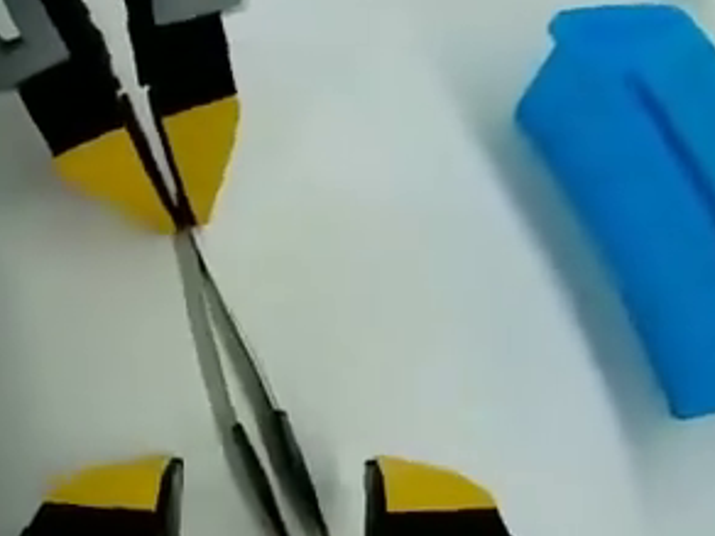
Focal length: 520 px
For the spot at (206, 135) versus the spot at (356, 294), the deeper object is the spot at (356, 294).
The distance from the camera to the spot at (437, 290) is 17.0 cm.
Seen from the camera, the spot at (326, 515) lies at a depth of 13.7 cm.
